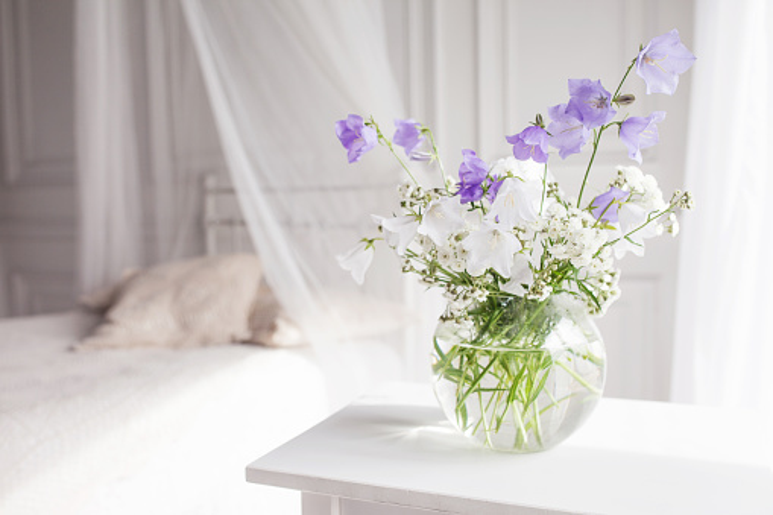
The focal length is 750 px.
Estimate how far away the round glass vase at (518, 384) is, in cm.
100.4
